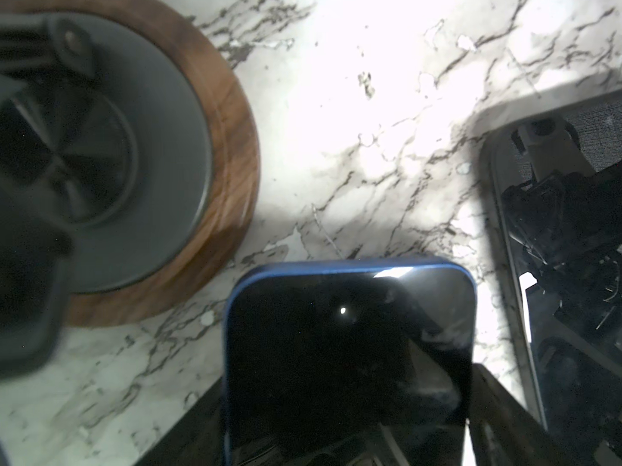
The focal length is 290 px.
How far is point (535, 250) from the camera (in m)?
0.090
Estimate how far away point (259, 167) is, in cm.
8.1
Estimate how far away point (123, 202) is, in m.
0.073
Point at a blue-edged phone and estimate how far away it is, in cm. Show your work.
Position in the image: (349, 339)
Edge pixels: (224, 362), (471, 362)
Apparent size = 471 - 224 = 247 px
Actual size: about 6.5 cm
Distance = focal length * actual size / apparent size = 290 * 6.5 / 247 = 7.6 cm
